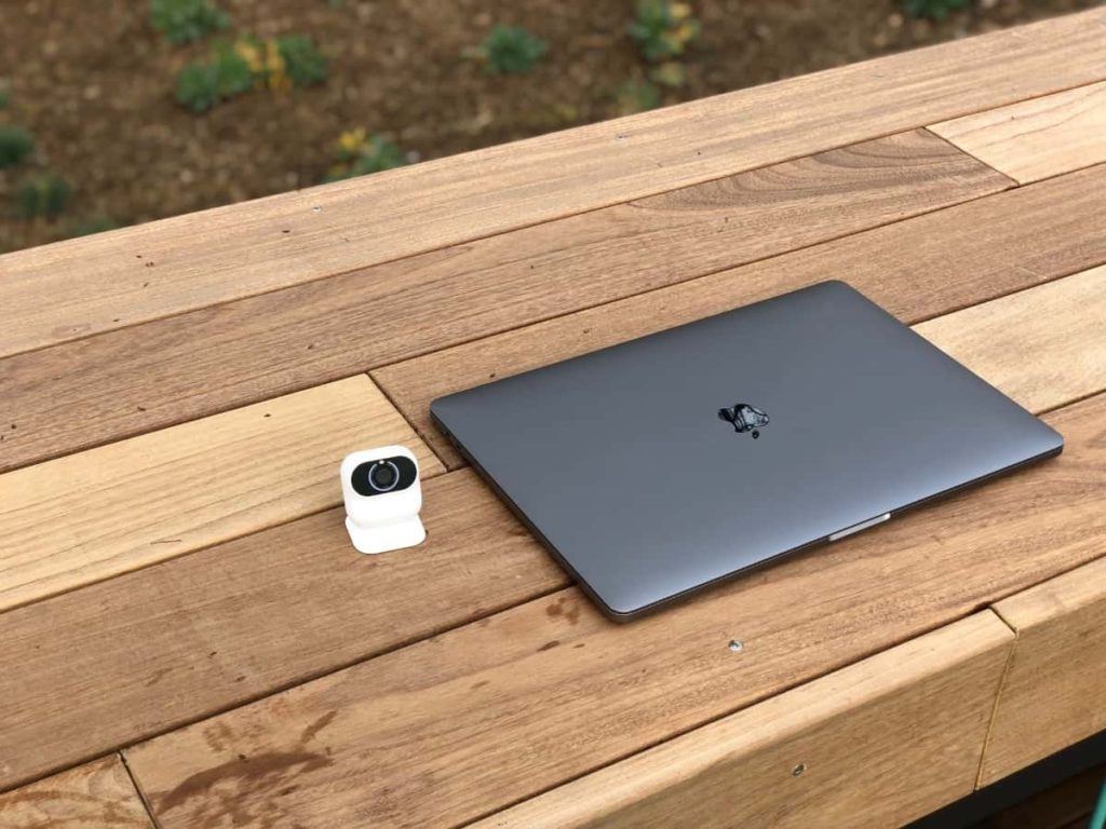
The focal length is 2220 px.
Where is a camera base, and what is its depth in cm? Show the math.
Position in the image: (386, 535)
Endpoints: (350, 539), (425, 532)
Size in pixels = √((425 - 350)² + (539 - 532)²) = 75 px
Physical size ≈ 4.5 cm
Distance = focal length × physical size / size in pixels = 2220 × 4.5 / 75 = 133.2 cm
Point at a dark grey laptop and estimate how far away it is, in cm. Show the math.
Position in the image: (736, 442)
Endpoints: (488, 476), (1050, 427)
Size in pixels = √((1050 - 488)² + (476 - 427)²) = 564 px
Physical size ≈ 35.1 cm
Distance = focal length × physical size / size in pixels = 2220 × 35.1 / 564 = 138.2 cm
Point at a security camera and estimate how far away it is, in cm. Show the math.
Position in the image: (382, 499)
Endpoints: (376, 449), (387, 551)
Size in pixels = √((387 - 376)² + (551 - 449)²) = 103 px
Physical size ≈ 6.1 cm
Distance = focal length × physical size / size in pixels = 2220 × 6.1 / 103 = 131.5 cm
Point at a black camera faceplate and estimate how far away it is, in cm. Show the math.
Position in the image: (367, 469)
Endpoints: (350, 481), (417, 469)
Size in pixels = √((417 - 350)² + (481 - 469)²) = 68 px
Physical size ≈ 4.1 cm
Distance = focal length × physical size / size in pixels = 2220 × 4.1 / 68 = 133.9 cm
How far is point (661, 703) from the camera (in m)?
1.239
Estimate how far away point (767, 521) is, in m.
1.323
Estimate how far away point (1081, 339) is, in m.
1.535
